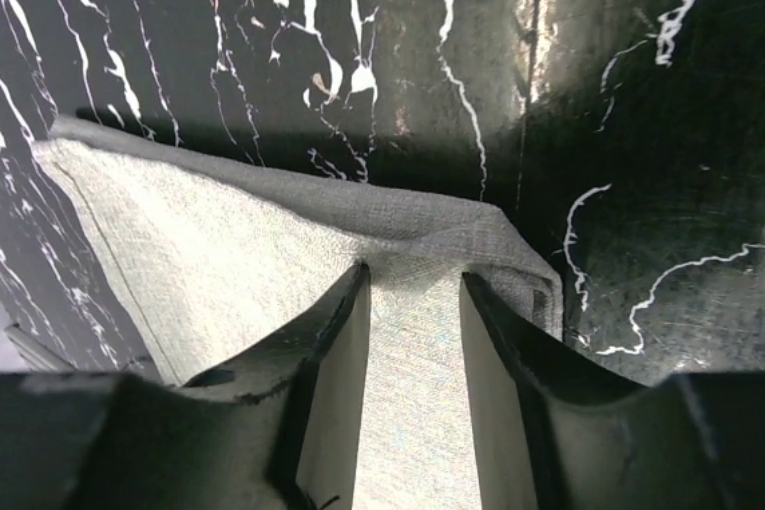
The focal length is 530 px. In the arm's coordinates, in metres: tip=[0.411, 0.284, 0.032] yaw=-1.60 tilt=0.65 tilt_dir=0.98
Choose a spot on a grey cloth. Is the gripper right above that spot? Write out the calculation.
Grey cloth: pixel (218, 249)
Spot straight below the gripper: (425, 268)
Offset right in the image ≈ -0.107 m
Offset up in the image ≈ -0.034 m, after correcting for the viewing angle (in raw pixels, the point is above the landing spot)
Image right, in the arm's axes = (cos(yaw), sin(yaw)) = (cos(-1.60), sin(-1.60)) = (-0.029, -1.000)
Image up, in the arm's axes = (-sin(yaw), cos(yaw)) = (1.000, -0.029)
Move = offset right × image right + offset up × image up = -0.107 × (-0.029, -1.000) + (-0.034) × (1.000, -0.029) = (-0.031, 0.108) m
Goal = tip + move = (0.411, 0.284) + (-0.031, 0.108) = (0.380, 0.392) m
Length of the move = √((-0.031)² + 0.108²) = 0.112 m
Lined up (within 0.02 m)? 0.112 ≥ 0.02, so no
